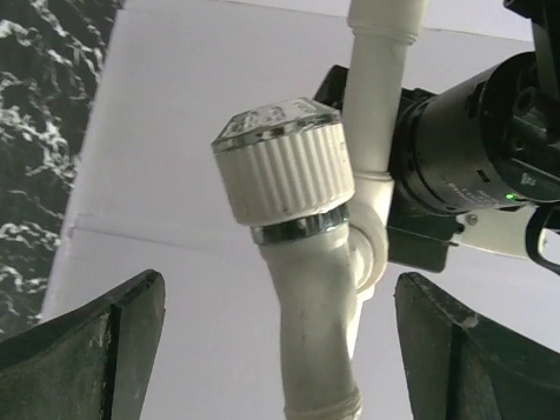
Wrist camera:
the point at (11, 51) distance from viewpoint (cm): 57.1
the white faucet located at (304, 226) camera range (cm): 13.7
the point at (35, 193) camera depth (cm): 66.5
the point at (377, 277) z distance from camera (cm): 21.0
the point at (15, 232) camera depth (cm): 63.1
